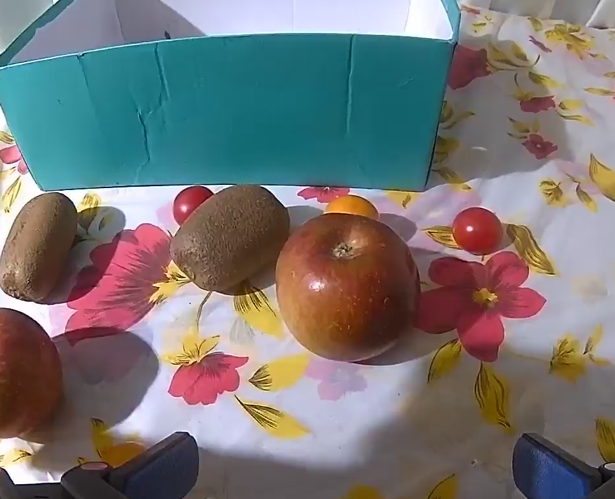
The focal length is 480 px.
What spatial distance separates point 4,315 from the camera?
19.7 cm

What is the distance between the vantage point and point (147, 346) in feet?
0.797

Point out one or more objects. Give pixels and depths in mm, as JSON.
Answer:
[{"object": "teal box", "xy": [231, 105], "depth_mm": 264}]

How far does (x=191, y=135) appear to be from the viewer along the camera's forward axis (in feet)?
0.928

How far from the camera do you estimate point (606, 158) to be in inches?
13.55

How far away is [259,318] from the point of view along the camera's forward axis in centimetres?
25.2

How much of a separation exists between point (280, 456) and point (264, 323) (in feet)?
0.237

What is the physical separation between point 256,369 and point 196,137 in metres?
0.143

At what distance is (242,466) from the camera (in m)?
0.201

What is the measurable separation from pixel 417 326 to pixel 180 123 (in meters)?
0.179

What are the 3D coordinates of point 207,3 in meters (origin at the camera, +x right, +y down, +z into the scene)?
(-0.097, -0.234, 0.408)

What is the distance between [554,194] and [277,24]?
0.953 ft

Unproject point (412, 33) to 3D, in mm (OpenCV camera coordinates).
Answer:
(87, -193, 389)

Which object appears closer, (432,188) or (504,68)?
(432,188)

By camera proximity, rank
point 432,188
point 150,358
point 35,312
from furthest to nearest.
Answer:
point 432,188
point 35,312
point 150,358

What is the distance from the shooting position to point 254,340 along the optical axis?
9.59 inches

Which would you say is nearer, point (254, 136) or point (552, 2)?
point (254, 136)

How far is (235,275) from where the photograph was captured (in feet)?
0.817
